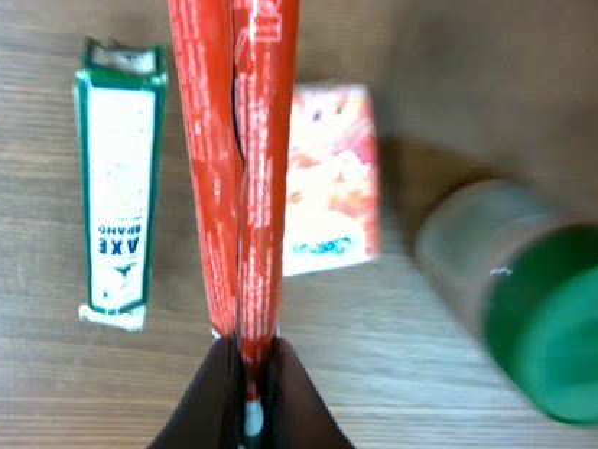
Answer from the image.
how far is the green packet at (119,88) from the green-lidded jar at (587,309) in real life

roughly 17.0 centimeters

I'm about to grab the green packet at (119,88). How wide is it?

roughly 2.6 centimeters

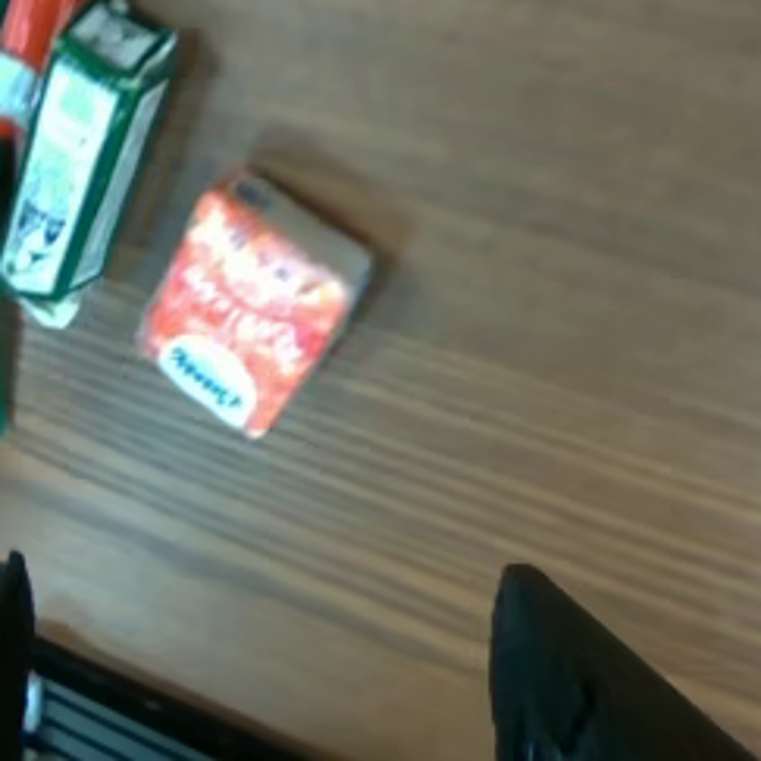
I'm about to grab the green-and-white carton at (114,48). How wide is it?

roughly 3.4 centimeters

